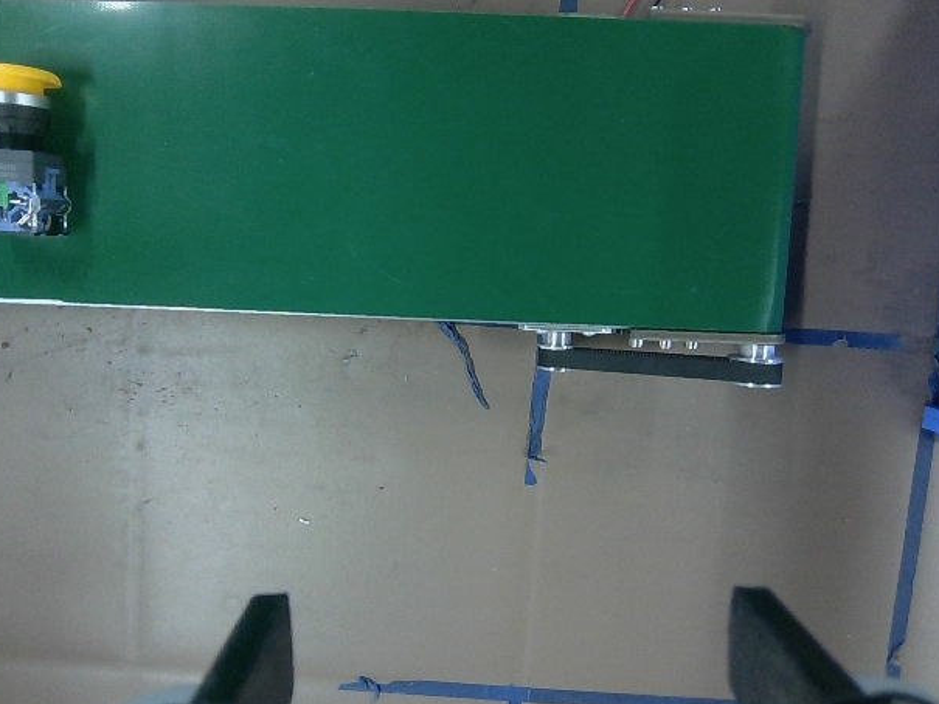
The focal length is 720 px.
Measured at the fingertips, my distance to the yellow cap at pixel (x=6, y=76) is 34.4 centimetres.
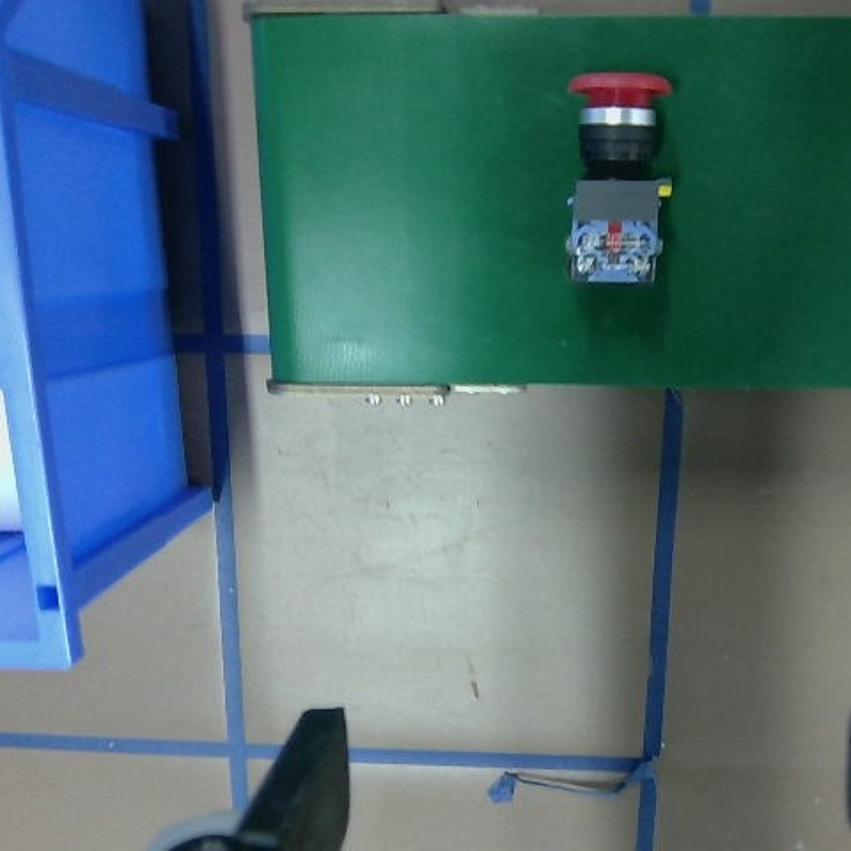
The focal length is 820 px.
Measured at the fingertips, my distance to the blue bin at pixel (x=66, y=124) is 31.3 centimetres.
